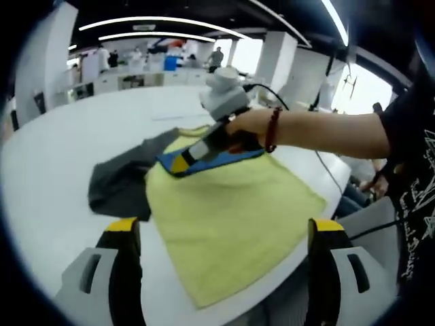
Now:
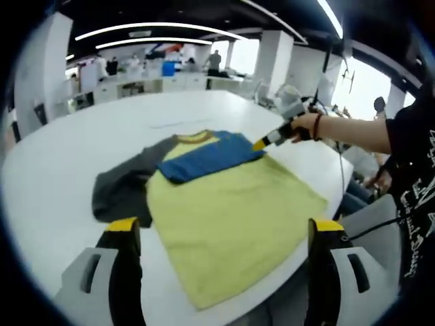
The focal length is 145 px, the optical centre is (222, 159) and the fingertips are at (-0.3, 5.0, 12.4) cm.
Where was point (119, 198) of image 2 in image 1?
[118, 189]
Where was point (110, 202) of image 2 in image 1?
[108, 193]
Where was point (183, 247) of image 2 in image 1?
[182, 242]
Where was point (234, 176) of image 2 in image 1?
[235, 172]
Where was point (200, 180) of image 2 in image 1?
[200, 175]
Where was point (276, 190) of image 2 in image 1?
[275, 188]
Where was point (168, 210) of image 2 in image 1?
[168, 204]
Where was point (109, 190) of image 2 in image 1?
[108, 181]
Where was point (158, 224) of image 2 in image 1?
[157, 217]
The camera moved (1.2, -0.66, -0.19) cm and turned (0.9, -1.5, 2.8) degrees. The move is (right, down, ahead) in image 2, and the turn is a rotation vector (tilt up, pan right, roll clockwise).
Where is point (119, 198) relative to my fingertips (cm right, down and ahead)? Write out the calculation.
Match in image 1: (118, 189)
Lens distortion: too large to triangulate
Depth by eye ≈ 22.6 cm
Right of the camera ≈ -20.5 cm
Down from the camera ≈ 7.8 cm
From the fingertips = (right, down, depth) - fingertips = (-20.5, 7.8, 22.6) - (-0.3, 5.0, 12.4) = (-20.2, 2.8, 10.2) cm
Between the fingers? no
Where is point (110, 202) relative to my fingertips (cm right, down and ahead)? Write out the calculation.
Match in image 1: (108, 193)
Lens distortion: too large to triangulate
Depth by eye ≈ 21.1 cm
Right of the camera ≈ -22.2 cm
Down from the camera ≈ 8.5 cm
From the fingertips = (right, down, depth) - fingertips = (-22.2, 8.5, 21.1) - (-0.3, 5.0, 12.4) = (-21.9, 3.5, 8.7) cm
Between the fingers? no
